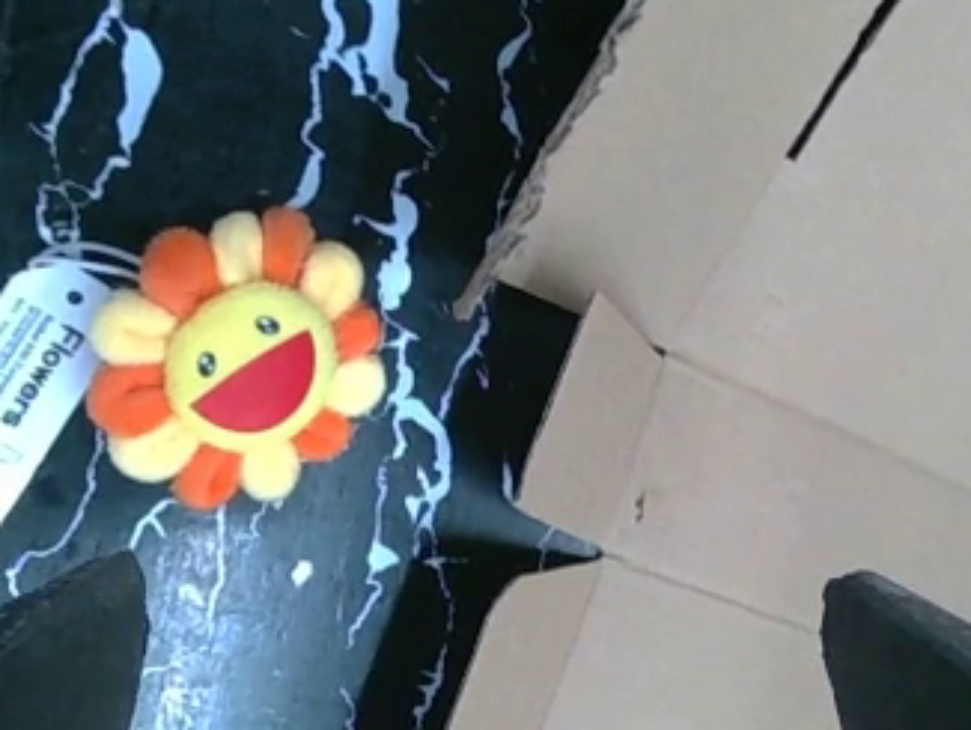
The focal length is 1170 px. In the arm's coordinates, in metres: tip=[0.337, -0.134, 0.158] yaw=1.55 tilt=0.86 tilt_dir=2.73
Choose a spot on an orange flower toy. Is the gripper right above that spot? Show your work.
Orange flower toy: pixel (239, 370)
Spot straight below the gripper: (261, 471)
Offset right in the picture ~ -0.007 m
Offset up in the picture ~ 0.024 m
Picture right, in the arm's axes = (cos(yaw), sin(yaw)) = (cos(1.55), sin(1.55)) = (0.021, 1.000)
Picture up, in the arm's axes = (-sin(yaw), cos(yaw)) = (-1.000, 0.021)
Move = offset right * picture right + offset up * picture up = -0.007 * (0.021, 1.000) + 0.024 * (-1.000, 0.021) = (-0.024, -0.006) m
New position = tip + move = (0.337, -0.134) + (-0.024, -0.006) = (0.313, -0.140) m
Distance to move = sqrt((-0.024)**2 + (-0.006)**2) = 0.025 m
Lined up (within 0.02 m)? 0.025 >= 0.02, so no
